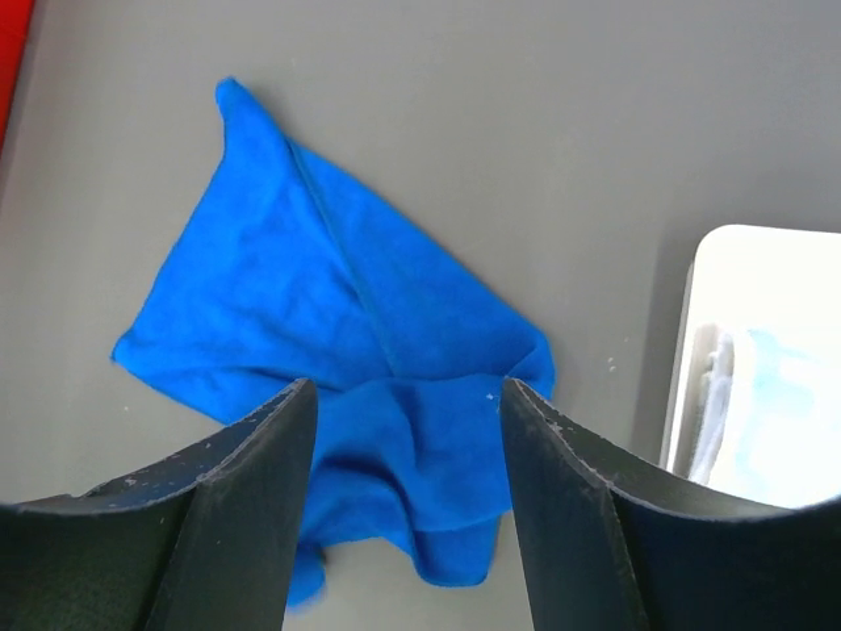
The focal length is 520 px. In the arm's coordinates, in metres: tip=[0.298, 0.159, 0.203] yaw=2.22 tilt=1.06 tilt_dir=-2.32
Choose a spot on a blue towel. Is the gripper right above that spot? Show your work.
Blue towel: at (293, 276)
Spot straight below the gripper: (490, 397)
Offset right in the image ≈ -0.144 m
Offset up in the image ≈ 0.087 m
Image right, in the arm's axes = (cos(yaw), sin(yaw)) = (cos(2.22), sin(2.22)) = (-0.605, 0.797)
Image up, in the arm's axes = (-sin(yaw), cos(yaw)) = (-0.797, -0.605)
Move = offset right × image right + offset up × image up = -0.144 × (-0.605, 0.797) + 0.087 × (-0.797, -0.605) = (0.018, -0.167) m
New position = tip + move = (0.298, 0.159) + (0.018, -0.167) = (0.316, -0.008) m
Length of the move = √(0.018² + (-0.167)²) = 0.168 m
Lined up (within 0.02 m)? 0.168 ≥ 0.02, so no
